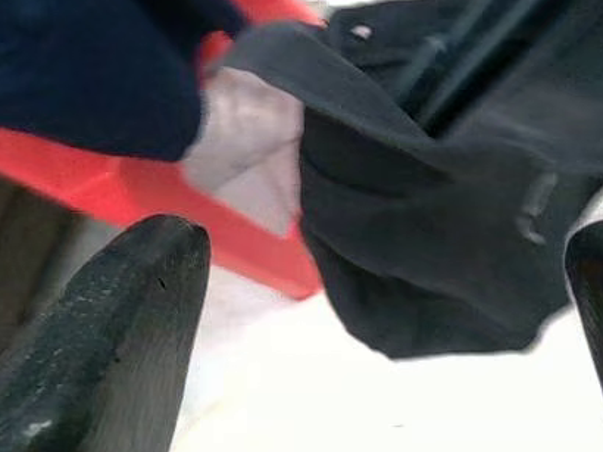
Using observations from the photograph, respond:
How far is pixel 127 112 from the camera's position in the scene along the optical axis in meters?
0.381

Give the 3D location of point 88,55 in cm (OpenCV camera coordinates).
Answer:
(-11.8, -9.5, 33.6)

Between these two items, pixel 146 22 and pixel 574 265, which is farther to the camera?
pixel 146 22

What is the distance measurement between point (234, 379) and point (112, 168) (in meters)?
0.444

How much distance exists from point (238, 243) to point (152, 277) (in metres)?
0.543

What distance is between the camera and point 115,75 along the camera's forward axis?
35.8cm

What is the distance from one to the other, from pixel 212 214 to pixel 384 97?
435 millimetres

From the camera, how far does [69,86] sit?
33.8 centimetres

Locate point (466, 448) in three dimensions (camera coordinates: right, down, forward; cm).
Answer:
(19.7, 26.4, 70.1)

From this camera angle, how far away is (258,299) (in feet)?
2.713

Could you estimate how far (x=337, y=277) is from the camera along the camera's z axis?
0.751 ft

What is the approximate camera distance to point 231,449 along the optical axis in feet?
2.649

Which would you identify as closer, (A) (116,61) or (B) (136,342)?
(B) (136,342)

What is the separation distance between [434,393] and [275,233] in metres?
0.279

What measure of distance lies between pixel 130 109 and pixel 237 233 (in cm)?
24.5

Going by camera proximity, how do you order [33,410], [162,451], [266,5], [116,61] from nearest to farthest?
1. [33,410]
2. [162,451]
3. [116,61]
4. [266,5]

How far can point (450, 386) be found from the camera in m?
0.718

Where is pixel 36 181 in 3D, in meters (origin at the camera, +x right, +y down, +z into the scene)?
(-0.203, -0.034, 0.469)

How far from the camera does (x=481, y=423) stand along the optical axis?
699 mm

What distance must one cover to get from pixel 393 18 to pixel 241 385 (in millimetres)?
681

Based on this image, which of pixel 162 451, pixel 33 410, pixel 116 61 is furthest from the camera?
pixel 116 61

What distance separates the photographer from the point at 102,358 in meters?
0.063
